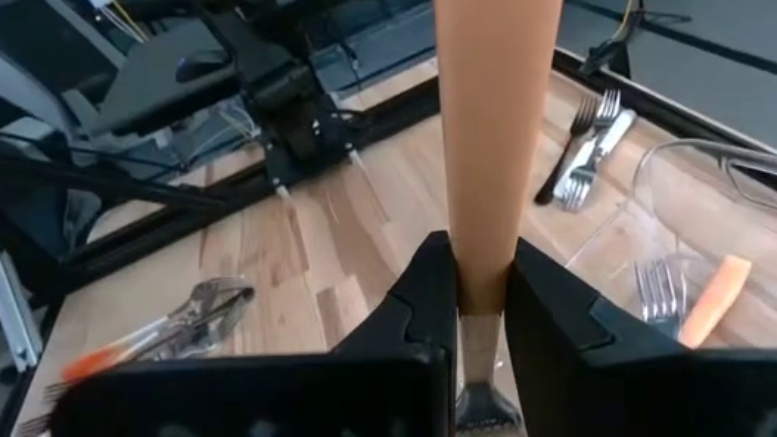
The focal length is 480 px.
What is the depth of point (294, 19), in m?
0.951
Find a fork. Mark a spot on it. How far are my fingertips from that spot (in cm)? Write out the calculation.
Where the fingertips would meet: pixel (490, 252), depth ≈ 10.9 cm
Fork: pixel (662, 303), depth ≈ 35.4 cm
Ahead = object depth - fingertip depth = 35.4 - 10.9 = 24.5 cm
Right of the fingertips ≈ 15.2 cm
Down from the fingertips ≈ 8.0 cm
Distance = sqrt(ahead^2 + right^2 + down^2) = sqrt(24.5^2 + 15.2^2 + 8.0^2) = 29.9 cm
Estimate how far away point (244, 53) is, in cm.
58.7
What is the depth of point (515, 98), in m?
0.066
